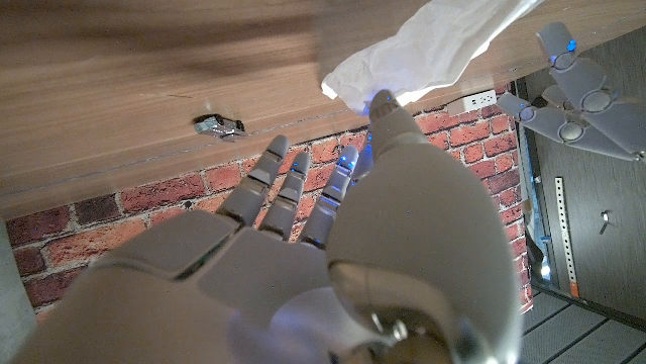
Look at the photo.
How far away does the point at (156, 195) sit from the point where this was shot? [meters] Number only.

0.578

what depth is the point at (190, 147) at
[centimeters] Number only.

34.7

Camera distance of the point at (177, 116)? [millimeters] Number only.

223

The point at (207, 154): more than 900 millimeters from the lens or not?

No

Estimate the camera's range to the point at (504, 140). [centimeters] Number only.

88.6

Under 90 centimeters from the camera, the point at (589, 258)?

No

